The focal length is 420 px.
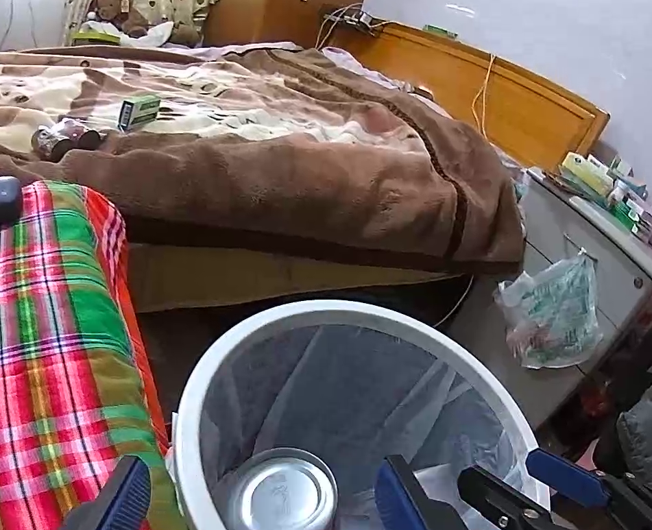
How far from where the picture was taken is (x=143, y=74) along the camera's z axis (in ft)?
3.733

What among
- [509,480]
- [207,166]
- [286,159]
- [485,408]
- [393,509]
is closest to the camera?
[393,509]

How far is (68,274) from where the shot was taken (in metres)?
0.256

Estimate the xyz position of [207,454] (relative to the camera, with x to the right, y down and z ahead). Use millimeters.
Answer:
(-63, 101, 205)

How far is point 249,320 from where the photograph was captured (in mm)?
266

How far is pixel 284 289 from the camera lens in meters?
0.734

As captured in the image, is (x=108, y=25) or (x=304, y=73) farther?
(x=108, y=25)

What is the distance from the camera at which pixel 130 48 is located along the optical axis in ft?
4.567

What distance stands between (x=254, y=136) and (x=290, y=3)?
143.0 cm

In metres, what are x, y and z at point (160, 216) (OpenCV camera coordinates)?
(-0.224, -0.074, 0.551)

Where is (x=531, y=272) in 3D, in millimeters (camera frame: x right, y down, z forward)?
(482, -3, 912)

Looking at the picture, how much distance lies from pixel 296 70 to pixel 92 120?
1.009 meters

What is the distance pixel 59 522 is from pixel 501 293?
3.148ft

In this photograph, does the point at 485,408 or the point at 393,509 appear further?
the point at 485,408

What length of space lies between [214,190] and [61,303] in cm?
37.9

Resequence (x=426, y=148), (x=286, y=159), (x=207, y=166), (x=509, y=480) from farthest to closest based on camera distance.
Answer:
(x=426, y=148) > (x=286, y=159) > (x=207, y=166) > (x=509, y=480)

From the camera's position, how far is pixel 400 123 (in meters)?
1.042

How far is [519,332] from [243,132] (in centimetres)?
72.1

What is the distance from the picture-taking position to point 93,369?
200mm

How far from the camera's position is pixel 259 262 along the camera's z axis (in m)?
0.678

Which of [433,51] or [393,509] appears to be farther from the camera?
[433,51]

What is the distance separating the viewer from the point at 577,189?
885 mm

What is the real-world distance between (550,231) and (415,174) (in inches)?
13.45
